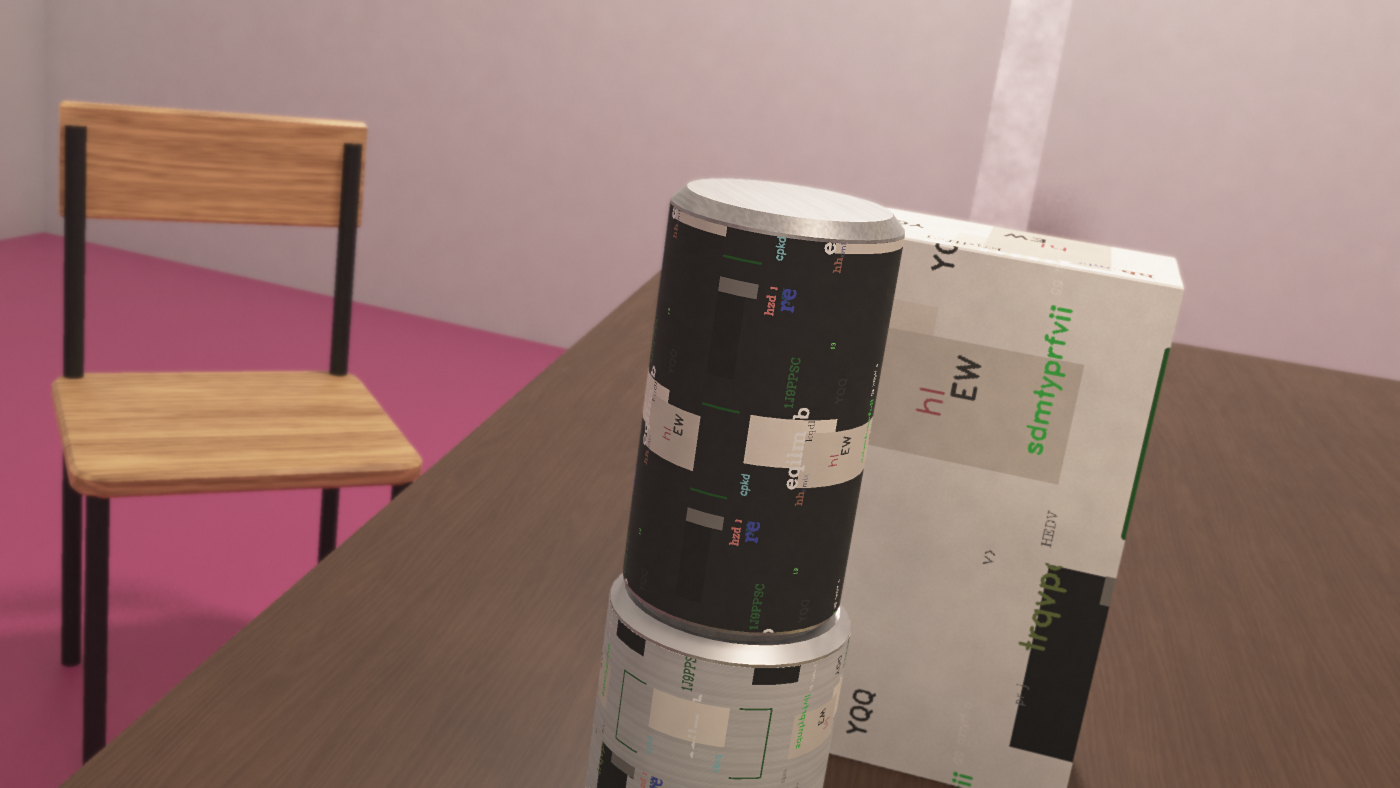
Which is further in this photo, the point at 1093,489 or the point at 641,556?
the point at 1093,489

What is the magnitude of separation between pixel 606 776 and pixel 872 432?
169mm

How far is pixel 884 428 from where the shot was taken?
535 millimetres

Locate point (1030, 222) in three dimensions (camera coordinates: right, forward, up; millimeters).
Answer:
(858, 3772, 445)

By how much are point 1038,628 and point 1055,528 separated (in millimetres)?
40

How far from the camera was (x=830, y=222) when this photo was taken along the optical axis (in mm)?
378

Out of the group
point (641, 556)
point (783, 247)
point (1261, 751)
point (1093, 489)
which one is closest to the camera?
point (783, 247)

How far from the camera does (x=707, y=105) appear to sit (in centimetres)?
397.2

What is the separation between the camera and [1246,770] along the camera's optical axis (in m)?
0.607

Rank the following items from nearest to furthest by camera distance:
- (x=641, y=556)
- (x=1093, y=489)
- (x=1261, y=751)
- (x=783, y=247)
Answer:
(x=783, y=247) < (x=641, y=556) < (x=1093, y=489) < (x=1261, y=751)

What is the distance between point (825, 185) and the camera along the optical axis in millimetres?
3920

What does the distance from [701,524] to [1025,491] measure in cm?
17.3

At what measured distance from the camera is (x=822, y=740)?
17.11 inches

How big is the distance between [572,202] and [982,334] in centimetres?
371.6

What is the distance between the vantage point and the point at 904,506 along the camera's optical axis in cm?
54.1

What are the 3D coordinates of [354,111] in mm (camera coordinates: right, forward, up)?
(-1027, 4318, 840)

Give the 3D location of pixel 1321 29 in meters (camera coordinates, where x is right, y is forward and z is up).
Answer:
(1.477, 3.453, 0.866)

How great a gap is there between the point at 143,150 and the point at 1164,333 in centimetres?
182.6

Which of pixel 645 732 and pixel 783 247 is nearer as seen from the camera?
pixel 783 247

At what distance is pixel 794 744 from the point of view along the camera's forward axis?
1.389ft

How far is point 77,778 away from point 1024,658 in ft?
1.108

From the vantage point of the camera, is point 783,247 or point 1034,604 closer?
point 783,247

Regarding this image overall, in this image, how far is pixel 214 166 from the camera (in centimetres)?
208.3
